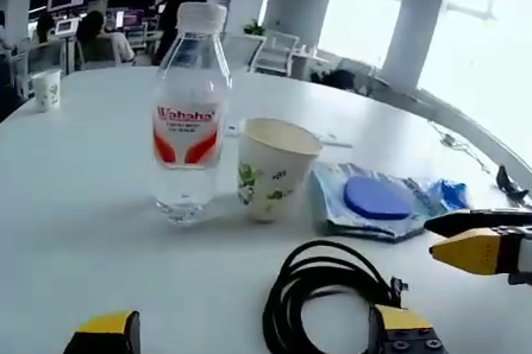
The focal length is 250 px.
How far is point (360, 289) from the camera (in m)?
0.19
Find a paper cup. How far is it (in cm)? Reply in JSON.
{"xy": [279, 151], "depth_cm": 18.5}
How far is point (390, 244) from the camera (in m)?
0.25
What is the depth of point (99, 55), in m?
1.63
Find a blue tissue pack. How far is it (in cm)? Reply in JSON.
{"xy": [421, 198], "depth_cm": 31.0}
